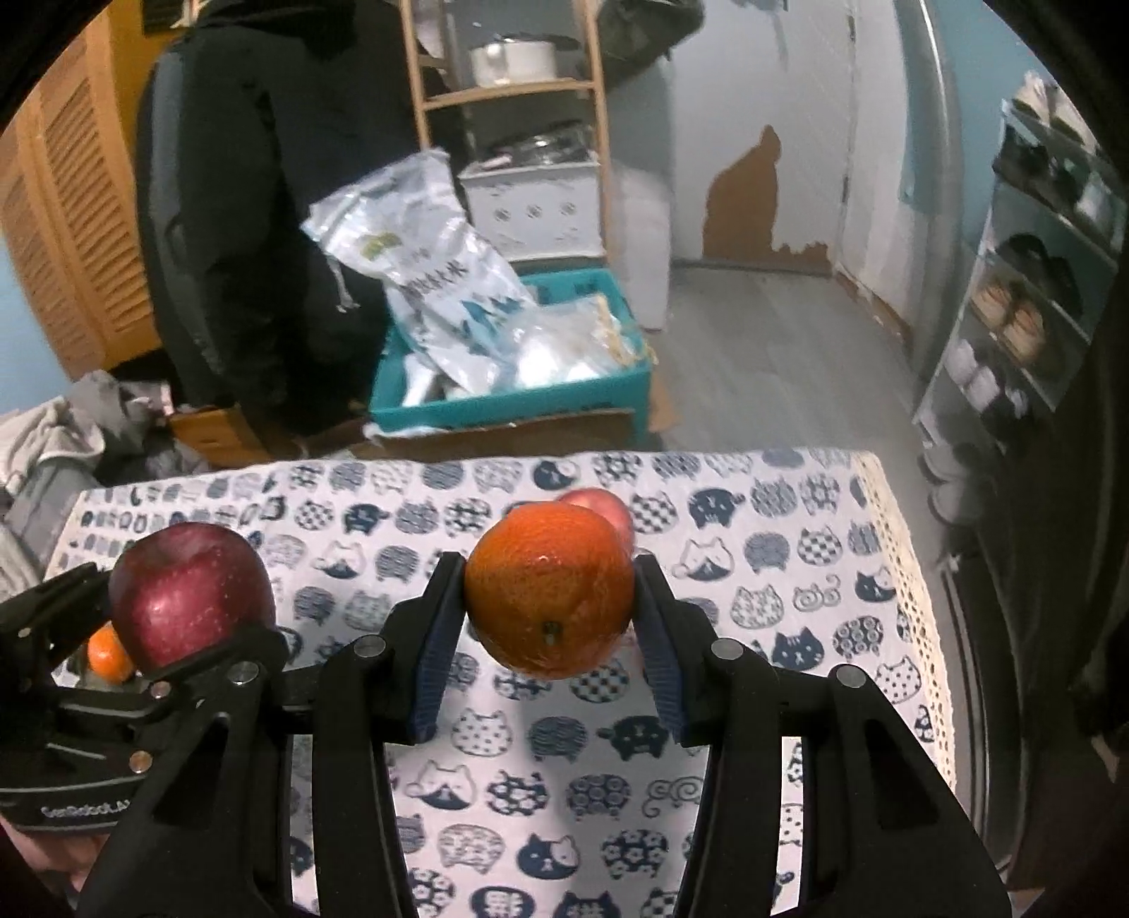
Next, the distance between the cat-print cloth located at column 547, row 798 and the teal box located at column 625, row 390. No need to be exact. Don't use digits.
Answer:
Seventeen inches
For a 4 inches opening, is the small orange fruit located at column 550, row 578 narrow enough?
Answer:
Yes
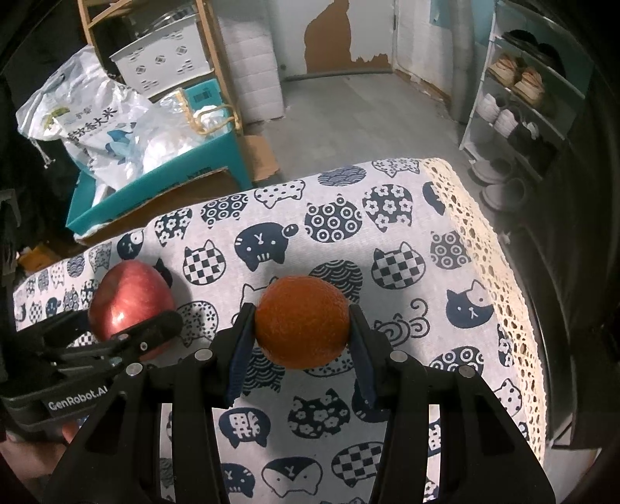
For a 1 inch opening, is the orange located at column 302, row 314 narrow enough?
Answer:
No
